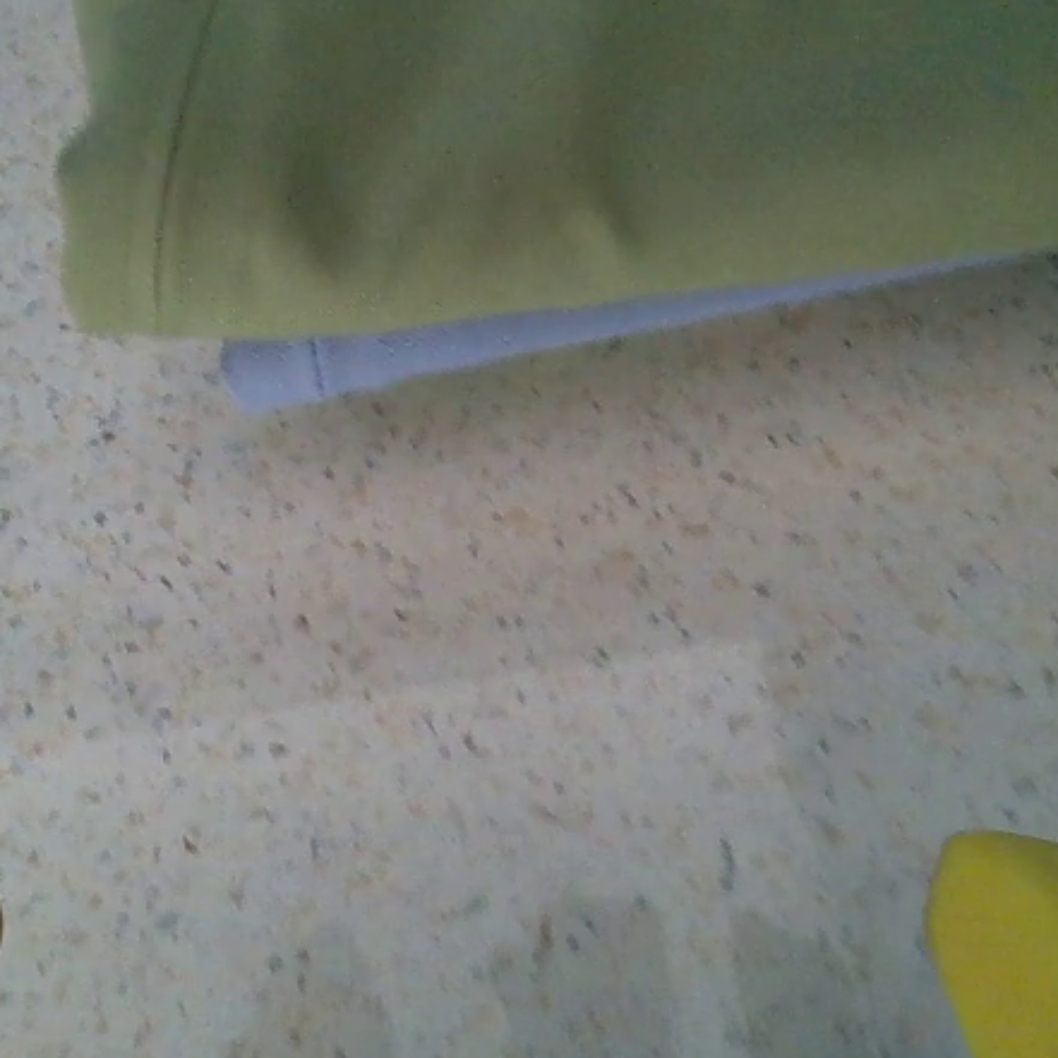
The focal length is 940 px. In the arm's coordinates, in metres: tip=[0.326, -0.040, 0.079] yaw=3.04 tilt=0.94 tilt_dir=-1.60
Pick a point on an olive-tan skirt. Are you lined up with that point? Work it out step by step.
Olive-tan skirt: at (634, 121)
Spot straight below the gripper: (503, 940)
Gap right in the image: about 0.029 m
Gap up in the image: about 0.113 m
Image right, in the arm's axes = (cos(yaw), sin(yaw)) = (cos(3.04), sin(3.04)) = (-0.995, 0.101)
Image up, in the arm's axes = (-sin(yaw), cos(yaw)) = (-0.101, -0.995)
Move = gap right * image right + gap up * image up = 0.029 * (-0.995, 0.101) + 0.113 * (-0.101, -0.995) = (-0.040, -0.110) m
Goal = tip + move = (0.326, -0.040) + (-0.040, -0.110) = (0.286, -0.150) m
Distance to move = sqrt((-0.040)^2 + (-0.110)^2) = 0.117 m
Lined up (within 0.02 m)? 0.117 >= 0.02, so no
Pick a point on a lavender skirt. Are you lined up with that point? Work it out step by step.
Lavender skirt: at (397, 361)
Spot straight below the gripper: (503, 940)
Gap right in the image: about -0.013 m
Gap up in the image: about 0.092 m
Image right, in the arm's axes = (cos(yaw), sin(yaw)) = (cos(3.04), sin(3.04)) = (-0.995, 0.101)
Image up, in the arm's axes = (-sin(yaw), cos(yaw)) = (-0.101, -0.995)
Move = gap right * image right + gap up * image up = -0.013 * (-0.995, 0.101) + 0.092 * (-0.101, -0.995) = (0.004, -0.093) m
Goal = tip + move = (0.326, -0.040) + (0.004, -0.093) = (0.330, -0.133) m
Distance to move = sqrt(0.004^2 + (-0.093)^2) = 0.093 m
Lined up (within 0.02 m)? 0.093 >= 0.02, so no
